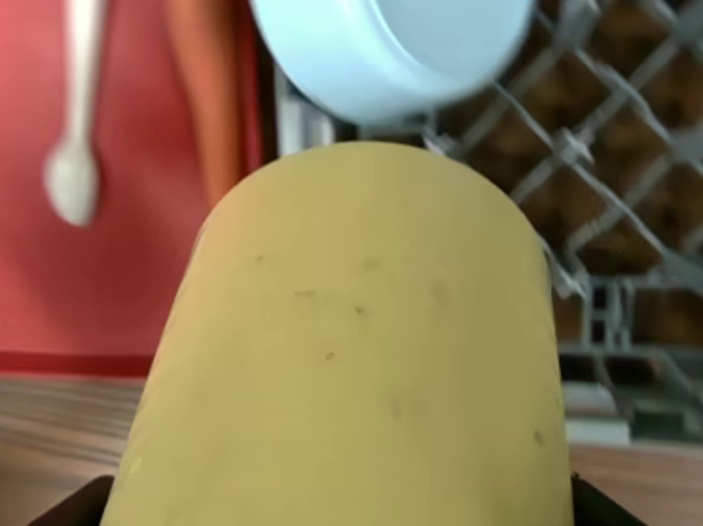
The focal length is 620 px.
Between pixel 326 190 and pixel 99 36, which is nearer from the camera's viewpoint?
pixel 326 190

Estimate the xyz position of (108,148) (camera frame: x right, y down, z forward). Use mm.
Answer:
(-151, -71, 379)

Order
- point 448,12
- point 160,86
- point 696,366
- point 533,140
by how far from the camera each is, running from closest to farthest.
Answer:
point 448,12
point 696,366
point 533,140
point 160,86

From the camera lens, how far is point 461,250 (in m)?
0.097

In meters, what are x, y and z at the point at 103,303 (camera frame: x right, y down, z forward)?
(-0.163, 0.027, 0.397)

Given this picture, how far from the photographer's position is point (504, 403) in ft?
0.269

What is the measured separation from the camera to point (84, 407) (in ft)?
1.375

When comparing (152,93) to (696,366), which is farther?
(152,93)

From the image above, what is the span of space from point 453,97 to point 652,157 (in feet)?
0.409

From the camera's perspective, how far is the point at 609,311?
0.312 metres

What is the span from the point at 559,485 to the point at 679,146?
0.260m

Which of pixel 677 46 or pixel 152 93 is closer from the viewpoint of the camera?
pixel 677 46

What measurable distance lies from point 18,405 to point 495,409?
0.446m

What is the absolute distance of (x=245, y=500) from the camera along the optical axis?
0.225 ft

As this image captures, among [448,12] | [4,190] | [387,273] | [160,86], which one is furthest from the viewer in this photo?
[4,190]

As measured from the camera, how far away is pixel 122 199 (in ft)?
1.254

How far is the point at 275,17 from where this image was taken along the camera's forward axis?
229mm

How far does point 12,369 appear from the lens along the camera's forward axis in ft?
1.351

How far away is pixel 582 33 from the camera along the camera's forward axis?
0.299 metres

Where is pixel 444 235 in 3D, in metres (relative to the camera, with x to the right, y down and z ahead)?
(0.015, -0.004, 0.097)

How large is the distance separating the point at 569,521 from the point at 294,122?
19.6 cm

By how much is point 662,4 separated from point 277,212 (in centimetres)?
26.3

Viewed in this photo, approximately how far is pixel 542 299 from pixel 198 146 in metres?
0.299
